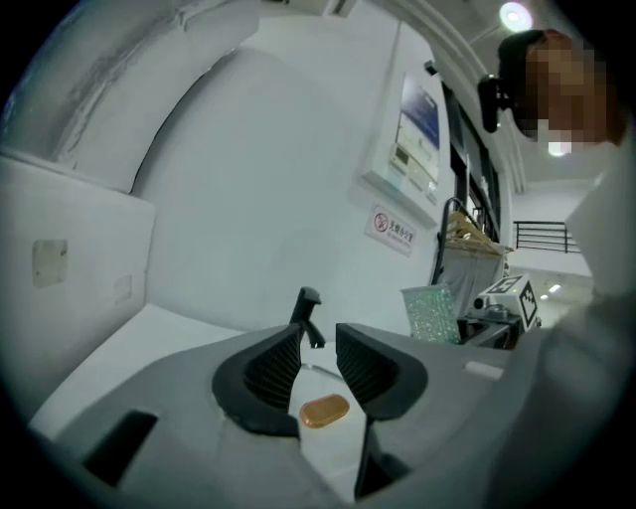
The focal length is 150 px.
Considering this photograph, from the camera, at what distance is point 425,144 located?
0.52 meters

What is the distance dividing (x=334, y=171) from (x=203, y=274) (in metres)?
0.46

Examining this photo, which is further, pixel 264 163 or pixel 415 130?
pixel 415 130

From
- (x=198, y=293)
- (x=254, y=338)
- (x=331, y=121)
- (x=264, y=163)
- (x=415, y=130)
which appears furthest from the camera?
(x=415, y=130)

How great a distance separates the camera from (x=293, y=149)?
0.37 meters

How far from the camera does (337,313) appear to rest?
0.45 meters

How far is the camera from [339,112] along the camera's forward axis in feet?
1.33

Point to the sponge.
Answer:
(325, 411)

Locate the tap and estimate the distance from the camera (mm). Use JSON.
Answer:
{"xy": [305, 315], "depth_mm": 297}

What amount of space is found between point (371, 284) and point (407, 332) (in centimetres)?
35.6

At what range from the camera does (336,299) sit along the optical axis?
0.45 metres

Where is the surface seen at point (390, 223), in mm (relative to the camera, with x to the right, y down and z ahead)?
(263, -105, 518)

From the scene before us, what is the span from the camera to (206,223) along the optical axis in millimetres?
311

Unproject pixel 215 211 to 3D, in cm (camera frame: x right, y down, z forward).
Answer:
(-25.2, -9.9, 31.7)

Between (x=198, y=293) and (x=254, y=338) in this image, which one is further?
(x=198, y=293)

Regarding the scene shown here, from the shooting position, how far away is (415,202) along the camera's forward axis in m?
0.50

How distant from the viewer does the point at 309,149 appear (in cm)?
39.0

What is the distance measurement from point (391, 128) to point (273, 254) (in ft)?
2.02

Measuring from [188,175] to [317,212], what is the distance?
35.9cm
